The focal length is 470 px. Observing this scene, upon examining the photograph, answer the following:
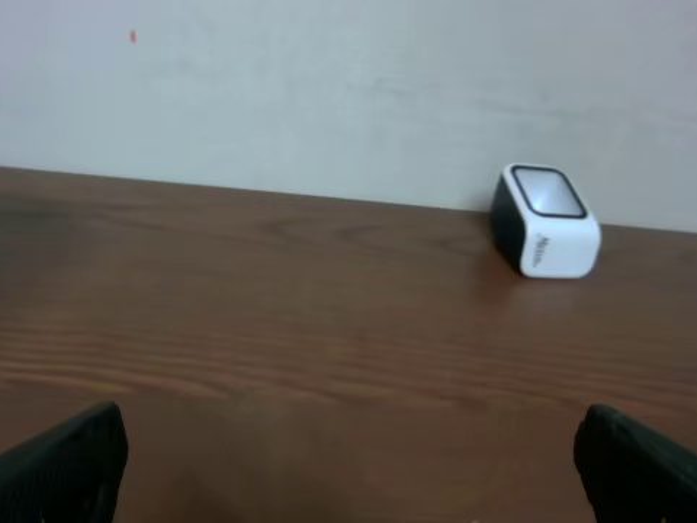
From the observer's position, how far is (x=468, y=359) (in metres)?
0.377

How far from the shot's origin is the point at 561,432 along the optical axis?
0.325 meters

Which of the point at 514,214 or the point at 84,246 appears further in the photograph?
the point at 514,214

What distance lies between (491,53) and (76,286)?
0.479 meters

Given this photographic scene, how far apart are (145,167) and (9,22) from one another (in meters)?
0.184

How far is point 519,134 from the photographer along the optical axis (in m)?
0.575

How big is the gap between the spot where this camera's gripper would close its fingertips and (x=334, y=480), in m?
0.199

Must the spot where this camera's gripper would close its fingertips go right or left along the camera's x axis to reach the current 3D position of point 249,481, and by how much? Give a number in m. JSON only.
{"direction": "left", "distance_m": 0.055}

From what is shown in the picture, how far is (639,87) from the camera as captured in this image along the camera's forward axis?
560 millimetres

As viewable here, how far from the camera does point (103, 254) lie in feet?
1.411

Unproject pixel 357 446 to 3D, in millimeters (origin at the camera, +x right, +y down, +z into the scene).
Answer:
(6, 115, 293)

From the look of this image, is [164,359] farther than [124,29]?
No

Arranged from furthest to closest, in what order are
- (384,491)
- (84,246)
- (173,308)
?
(84,246) → (173,308) → (384,491)

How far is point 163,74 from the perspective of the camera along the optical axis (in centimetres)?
50.1

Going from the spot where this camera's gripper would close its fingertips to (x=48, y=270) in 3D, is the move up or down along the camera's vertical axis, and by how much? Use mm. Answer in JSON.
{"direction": "up", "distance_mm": 26}

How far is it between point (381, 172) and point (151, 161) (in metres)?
0.272

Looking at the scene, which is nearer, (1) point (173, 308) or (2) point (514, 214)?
(1) point (173, 308)

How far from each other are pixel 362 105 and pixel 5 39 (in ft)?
1.218

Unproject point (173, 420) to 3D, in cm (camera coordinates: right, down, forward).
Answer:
(-10.8, 9.8, 29.0)

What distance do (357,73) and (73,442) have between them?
0.505 meters

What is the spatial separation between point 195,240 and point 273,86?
191 millimetres

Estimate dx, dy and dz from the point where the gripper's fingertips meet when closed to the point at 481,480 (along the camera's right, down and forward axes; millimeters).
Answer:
(82, 99, 190)

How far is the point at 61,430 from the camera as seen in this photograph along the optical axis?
0.255 ft

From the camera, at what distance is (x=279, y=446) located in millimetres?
285

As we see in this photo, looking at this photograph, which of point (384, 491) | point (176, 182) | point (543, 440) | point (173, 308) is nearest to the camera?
point (384, 491)

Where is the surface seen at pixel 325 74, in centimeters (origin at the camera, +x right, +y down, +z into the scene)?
(-2.5, -20.5, 51.8)

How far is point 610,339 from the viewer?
1.404ft
